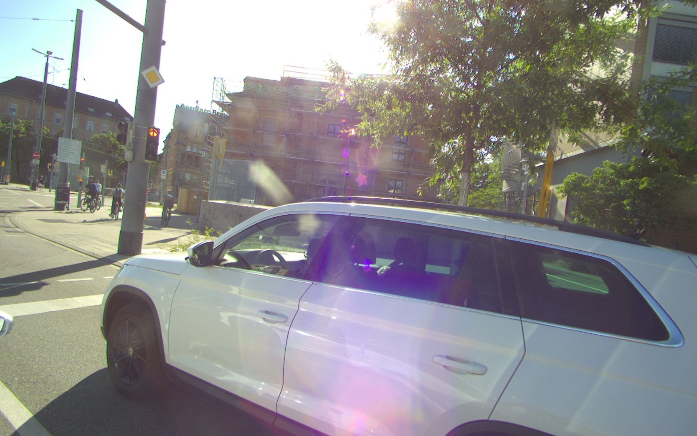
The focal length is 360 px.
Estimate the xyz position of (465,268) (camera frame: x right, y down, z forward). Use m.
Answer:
(0.56, 0.19, 1.74)

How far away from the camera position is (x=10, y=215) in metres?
15.4

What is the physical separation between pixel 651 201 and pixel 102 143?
84.9 meters

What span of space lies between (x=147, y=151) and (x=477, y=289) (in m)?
8.72

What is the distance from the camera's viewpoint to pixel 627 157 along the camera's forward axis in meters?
4.04

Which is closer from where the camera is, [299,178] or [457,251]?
[457,251]

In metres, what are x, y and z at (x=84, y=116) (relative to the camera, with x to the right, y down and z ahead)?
(-55.00, -22.12, 74.30)

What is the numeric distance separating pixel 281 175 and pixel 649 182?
26318 millimetres

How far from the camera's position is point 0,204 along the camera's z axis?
19.2 m

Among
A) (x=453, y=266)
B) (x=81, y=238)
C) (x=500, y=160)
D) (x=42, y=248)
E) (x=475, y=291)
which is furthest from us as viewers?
(x=81, y=238)

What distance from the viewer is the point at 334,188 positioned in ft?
105

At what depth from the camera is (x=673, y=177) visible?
16.9m

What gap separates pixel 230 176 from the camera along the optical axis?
2455 cm

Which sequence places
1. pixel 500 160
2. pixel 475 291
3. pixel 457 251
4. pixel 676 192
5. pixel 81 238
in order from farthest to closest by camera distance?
pixel 676 192 → pixel 81 238 → pixel 500 160 → pixel 475 291 → pixel 457 251

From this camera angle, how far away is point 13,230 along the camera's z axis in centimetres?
1136

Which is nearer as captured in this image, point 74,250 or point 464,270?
point 464,270

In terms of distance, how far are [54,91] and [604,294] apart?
322 ft

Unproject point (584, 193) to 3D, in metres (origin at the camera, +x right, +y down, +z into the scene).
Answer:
(13.71, -1.93, 20.94)

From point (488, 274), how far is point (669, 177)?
69.5 feet

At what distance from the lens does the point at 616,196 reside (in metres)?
19.1

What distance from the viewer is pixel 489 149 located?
4987 millimetres

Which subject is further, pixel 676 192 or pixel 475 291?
pixel 676 192

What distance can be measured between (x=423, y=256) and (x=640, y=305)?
89cm
